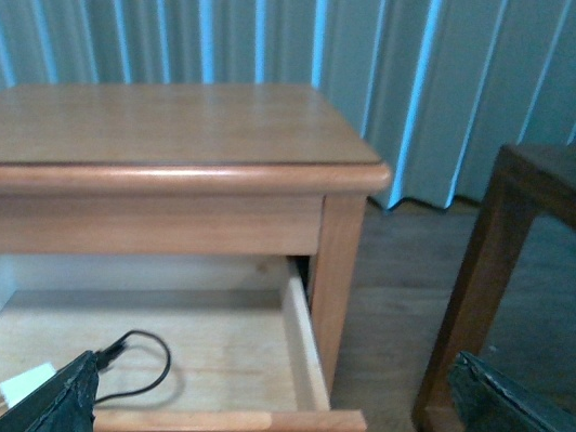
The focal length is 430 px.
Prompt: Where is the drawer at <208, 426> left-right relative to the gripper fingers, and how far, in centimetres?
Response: left: 2.1

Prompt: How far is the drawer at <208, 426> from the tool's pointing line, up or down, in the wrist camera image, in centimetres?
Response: down: 13.9

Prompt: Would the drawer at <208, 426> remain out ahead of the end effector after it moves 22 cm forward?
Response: no

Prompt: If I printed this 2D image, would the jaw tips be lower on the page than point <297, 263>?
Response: yes

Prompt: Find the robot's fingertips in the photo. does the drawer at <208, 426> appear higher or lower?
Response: lower

